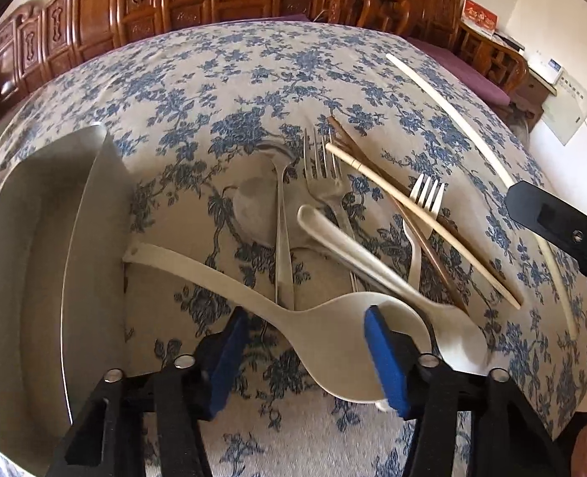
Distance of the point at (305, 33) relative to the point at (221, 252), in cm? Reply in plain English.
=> I get 47.4 cm.
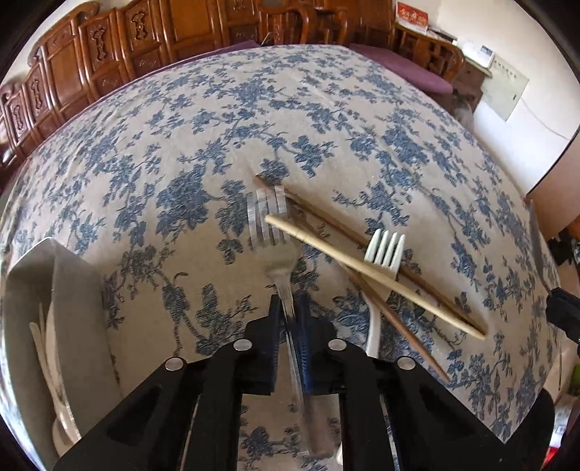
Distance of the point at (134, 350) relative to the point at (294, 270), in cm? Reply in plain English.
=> I get 12.4 cm.
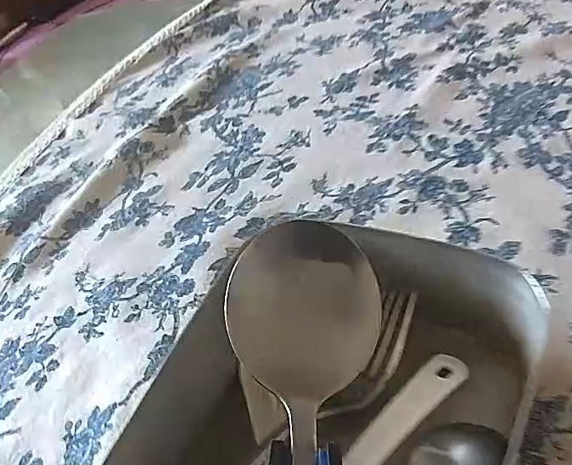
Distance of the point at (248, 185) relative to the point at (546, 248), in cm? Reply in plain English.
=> I get 18.3 cm.
